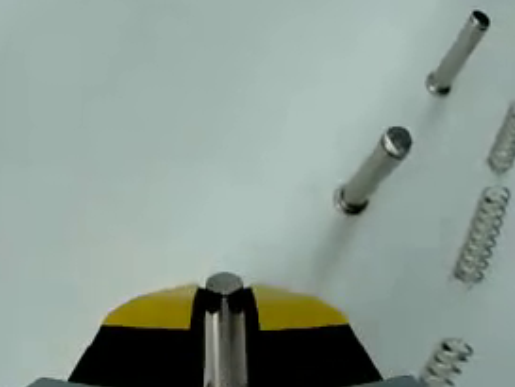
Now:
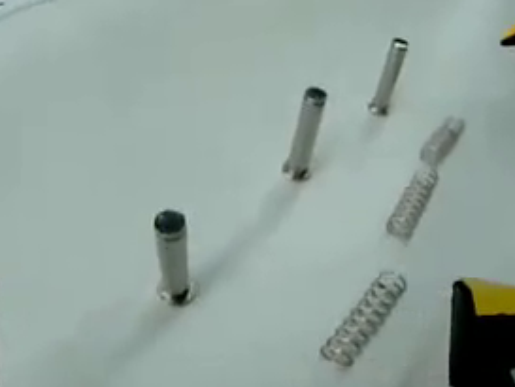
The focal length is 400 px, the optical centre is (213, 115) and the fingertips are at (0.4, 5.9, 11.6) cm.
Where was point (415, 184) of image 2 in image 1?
[488, 203]
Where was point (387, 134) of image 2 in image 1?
[449, 120]
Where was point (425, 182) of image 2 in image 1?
[499, 199]
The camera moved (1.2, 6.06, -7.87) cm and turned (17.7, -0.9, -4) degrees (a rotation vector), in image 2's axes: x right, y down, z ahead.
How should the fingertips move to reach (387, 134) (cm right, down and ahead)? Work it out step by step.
Same point in image 1: (449, 120)
Lens distortion: large, but it has little effect on this depth
Without the rotation = (449, 120) rotated by (-17.7, 0.9, 4) degrees = (467, 267)
Shift in y = 267 - 134 = 133 px
Pixels from centre = 267 - 115 = 152 px
Depth = (focal length * move down - pixels from centre * move ahead) / shift = (400 * 6.06 - 152 * (-7.87)) / 133 = (2424 - (-1196.24)) / 133 = 3620.24 / 133 = 27.2 cm
Right of the camera: about 12.7 cm
Down from the camera: about 1.4 cm
From the fingertips = (right, down, depth) - fingertips = (12.7, 1.4, 27.2) - (0.4, 5.9, 11.6) = (12.3, -4.5, 15.6) cm
Would the fingertips close on that exact spot? no
